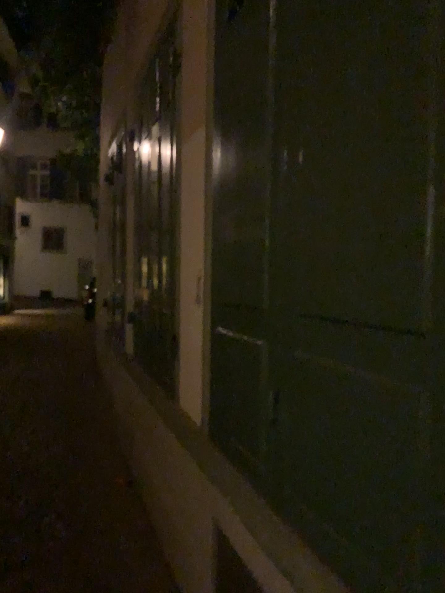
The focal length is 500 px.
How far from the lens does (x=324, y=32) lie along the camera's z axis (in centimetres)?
120

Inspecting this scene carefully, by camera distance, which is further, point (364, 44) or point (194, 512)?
point (194, 512)

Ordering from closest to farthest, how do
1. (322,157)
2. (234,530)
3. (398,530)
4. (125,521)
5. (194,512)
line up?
(398,530) → (322,157) → (234,530) → (194,512) → (125,521)

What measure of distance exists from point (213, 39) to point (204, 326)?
120 centimetres

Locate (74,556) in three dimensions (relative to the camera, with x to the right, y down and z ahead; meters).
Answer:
(-0.80, 1.44, 2.71)

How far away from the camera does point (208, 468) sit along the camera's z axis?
80.7 inches

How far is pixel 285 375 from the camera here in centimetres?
139

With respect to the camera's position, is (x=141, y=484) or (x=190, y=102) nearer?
(x=190, y=102)

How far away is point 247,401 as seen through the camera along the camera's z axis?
5.41 ft

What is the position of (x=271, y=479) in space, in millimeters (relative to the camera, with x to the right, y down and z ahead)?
(146, 559, 1477)

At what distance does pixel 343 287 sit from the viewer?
1114mm

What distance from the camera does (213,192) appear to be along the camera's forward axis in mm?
2033

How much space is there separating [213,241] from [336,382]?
3.34 ft

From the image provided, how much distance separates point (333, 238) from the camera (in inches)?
45.1

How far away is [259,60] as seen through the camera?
1.58 metres

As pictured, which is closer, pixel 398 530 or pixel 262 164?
pixel 398 530

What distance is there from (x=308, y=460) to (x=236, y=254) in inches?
30.4

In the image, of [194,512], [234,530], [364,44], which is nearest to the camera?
[364,44]

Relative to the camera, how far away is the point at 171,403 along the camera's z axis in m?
2.78

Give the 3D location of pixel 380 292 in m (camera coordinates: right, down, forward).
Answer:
(0.31, 0.00, 0.99)

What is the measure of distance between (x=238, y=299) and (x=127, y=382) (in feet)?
9.53

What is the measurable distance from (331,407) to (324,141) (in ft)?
2.06

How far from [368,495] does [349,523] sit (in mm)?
109
